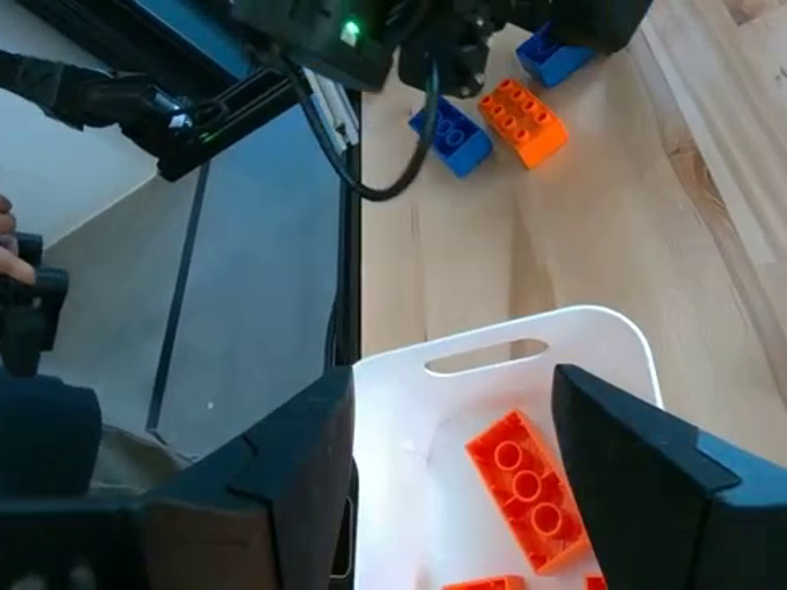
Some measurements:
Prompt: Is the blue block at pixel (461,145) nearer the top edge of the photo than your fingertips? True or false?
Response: True

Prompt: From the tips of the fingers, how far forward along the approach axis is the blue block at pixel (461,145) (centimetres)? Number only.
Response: 27.6

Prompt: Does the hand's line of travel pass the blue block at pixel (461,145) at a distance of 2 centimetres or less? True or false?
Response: False

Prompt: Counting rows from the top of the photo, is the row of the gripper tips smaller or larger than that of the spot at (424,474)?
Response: Smaller

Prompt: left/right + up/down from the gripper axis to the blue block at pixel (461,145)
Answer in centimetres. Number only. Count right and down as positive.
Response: (2.7, -2.6)

